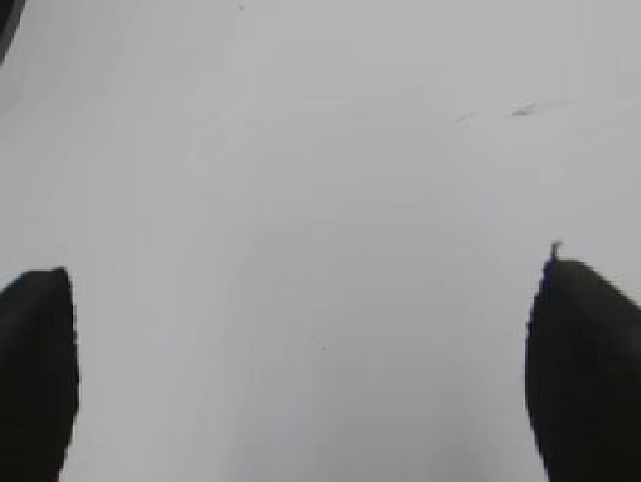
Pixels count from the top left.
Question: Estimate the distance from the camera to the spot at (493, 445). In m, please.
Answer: 0.302

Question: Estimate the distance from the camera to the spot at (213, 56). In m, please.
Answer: 0.377

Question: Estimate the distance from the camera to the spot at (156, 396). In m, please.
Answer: 0.309

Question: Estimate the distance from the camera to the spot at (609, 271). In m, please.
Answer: 0.331

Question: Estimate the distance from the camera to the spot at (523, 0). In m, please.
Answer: 0.392

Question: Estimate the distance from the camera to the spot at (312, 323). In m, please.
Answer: 0.321

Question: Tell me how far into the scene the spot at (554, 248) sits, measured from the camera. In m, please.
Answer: 0.335

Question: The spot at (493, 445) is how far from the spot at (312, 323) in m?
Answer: 0.074

